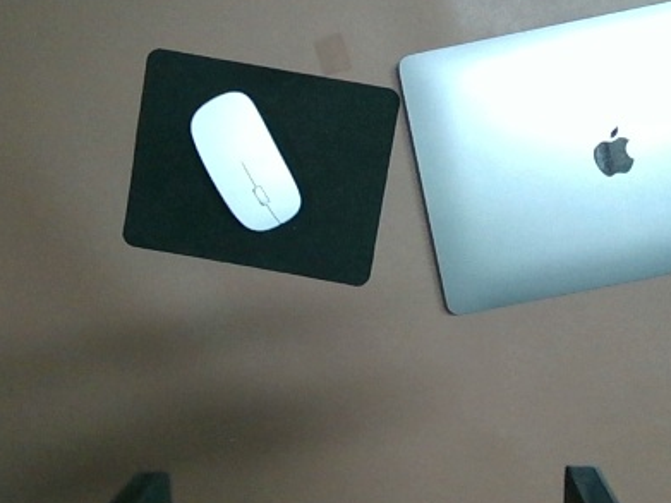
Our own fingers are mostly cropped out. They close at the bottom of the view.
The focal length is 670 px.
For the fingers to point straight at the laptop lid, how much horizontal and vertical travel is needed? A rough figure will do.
175mm right and 98mm up.
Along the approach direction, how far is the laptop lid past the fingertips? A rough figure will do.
Approx. 370mm.
